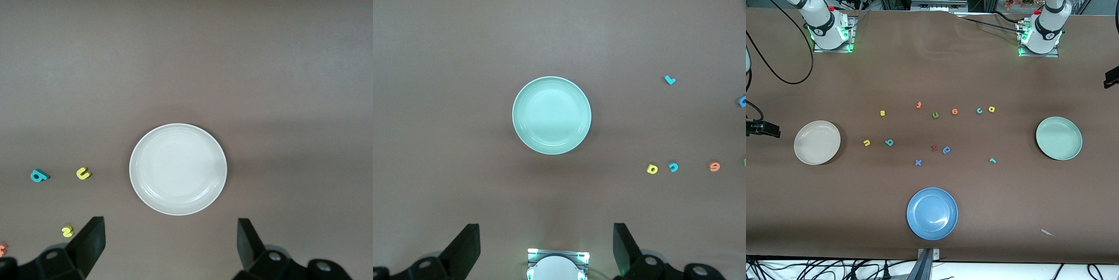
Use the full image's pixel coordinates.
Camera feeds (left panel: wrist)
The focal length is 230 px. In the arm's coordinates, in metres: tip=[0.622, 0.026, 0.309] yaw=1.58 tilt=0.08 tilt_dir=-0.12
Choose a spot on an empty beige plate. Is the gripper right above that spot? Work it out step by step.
Empty beige plate: pixel (178, 169)
Spot straight below the gripper: (182, 140)
Gap right in the picture ≈ -0.011 m
Gap up in the picture ≈ -0.060 m
Picture right, in the arm's axes = (cos(yaw), sin(yaw)) = (cos(1.58), sin(1.58)) = (-0.009, 1.000)
Picture up, in the arm's axes = (-sin(yaw), cos(yaw)) = (-1.000, -0.009)
Move = gap right × picture right + gap up × picture up = -0.011 × (-0.009, 1.000) + (-0.060) × (-1.000, -0.009) = (0.060, -0.010) m
New position = tip + move = (0.622, 0.026) + (0.060, -0.010) = (0.682, 0.016) m
Distance to move = √(0.060² + (-0.010)²) = 0.061 m
Lined up (within 0.02 m)? 0.061 ≥ 0.02, so no
